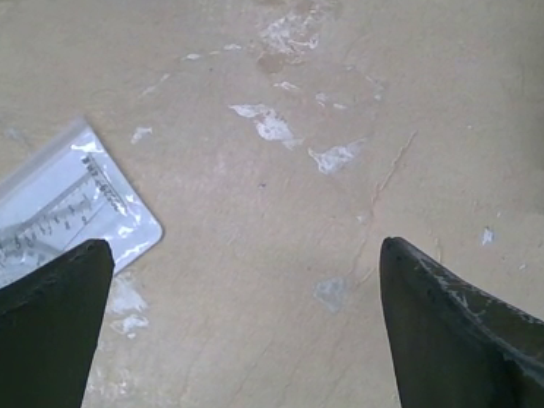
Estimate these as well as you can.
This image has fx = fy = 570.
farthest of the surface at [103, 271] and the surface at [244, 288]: the surface at [244, 288]
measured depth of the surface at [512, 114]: 11.4 in
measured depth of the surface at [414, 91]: 11.7 in
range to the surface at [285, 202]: 11.9 in
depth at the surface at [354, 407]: 11.7 in
